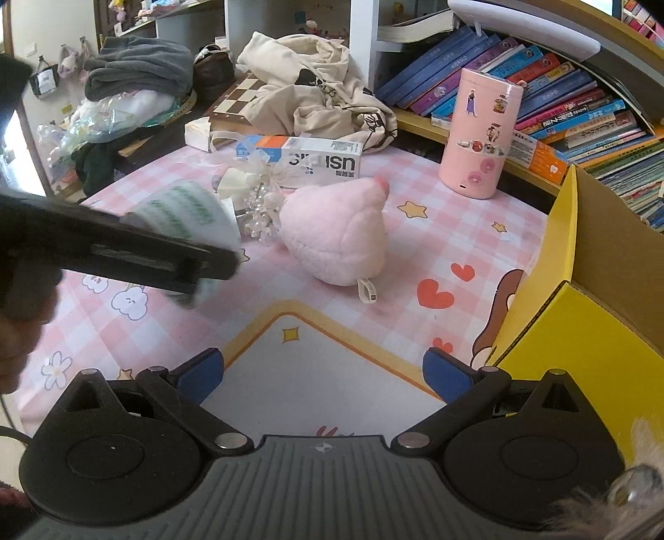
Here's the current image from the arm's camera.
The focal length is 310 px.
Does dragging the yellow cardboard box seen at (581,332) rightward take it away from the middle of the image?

yes

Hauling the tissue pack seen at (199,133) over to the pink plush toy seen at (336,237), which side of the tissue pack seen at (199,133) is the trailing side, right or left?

left

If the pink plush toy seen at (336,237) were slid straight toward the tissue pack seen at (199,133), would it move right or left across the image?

left

